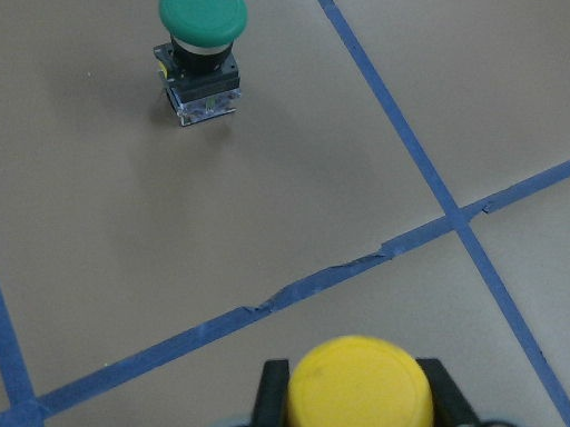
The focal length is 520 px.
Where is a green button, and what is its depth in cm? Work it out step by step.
Location: (202, 7)
Opposite edges: (159, 11), (246, 11)
Span in pixels = 246 - 159 = 87 px
Actual span ~ 3.7 cm
Distance from the camera = focal length * actual span / span in pixels = 520 * 3.7 / 87 = 22.1 cm
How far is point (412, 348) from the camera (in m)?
0.272
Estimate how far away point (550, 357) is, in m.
0.288
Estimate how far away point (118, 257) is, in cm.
25.6
